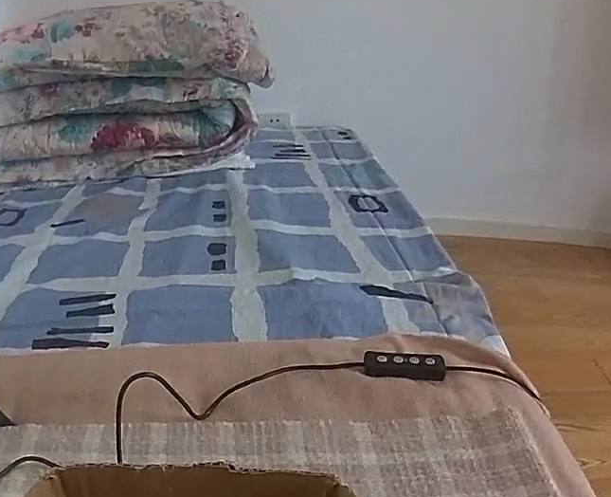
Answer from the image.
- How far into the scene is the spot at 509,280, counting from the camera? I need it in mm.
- The camera is 1438 mm from the spot at 509,280.
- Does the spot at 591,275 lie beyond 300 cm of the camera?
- no
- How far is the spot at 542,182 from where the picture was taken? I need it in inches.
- 64.3 in, roughly.
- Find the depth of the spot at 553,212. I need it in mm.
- Approximately 1675 mm.
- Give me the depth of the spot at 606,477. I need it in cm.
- 80.4 cm, roughly.
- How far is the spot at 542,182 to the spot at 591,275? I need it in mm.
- I'd say 305 mm.
